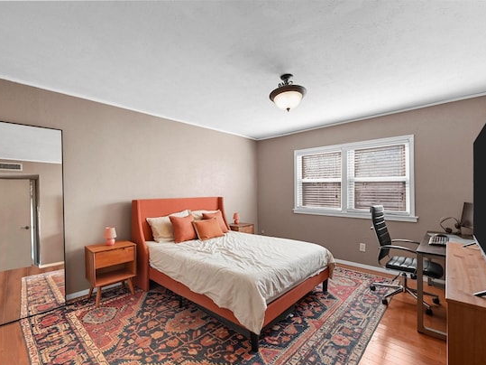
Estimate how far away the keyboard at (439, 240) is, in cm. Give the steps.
Edge pixels: (429, 239), (447, 240)
Physical span ≈ 21.0 cm
Apparent span = √((447 - 429)² + (240 - 239)²) = 18 px
Focal length ≈ 230 px
Distance = focal length × physical span / apparent span = 230 × 21.0 / 18 = 268.3 cm
